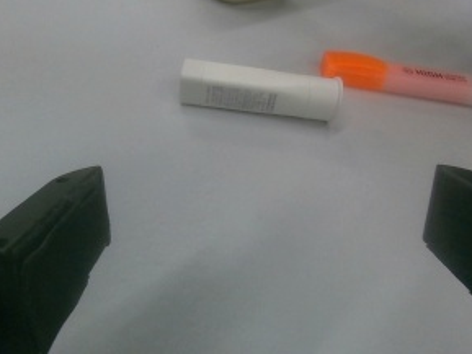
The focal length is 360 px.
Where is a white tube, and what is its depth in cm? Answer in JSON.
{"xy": [226, 87], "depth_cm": 19.2}
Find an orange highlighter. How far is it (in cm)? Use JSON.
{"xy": [368, 72], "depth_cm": 23.6}
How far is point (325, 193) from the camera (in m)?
0.176
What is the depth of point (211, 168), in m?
0.174
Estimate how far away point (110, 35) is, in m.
0.236
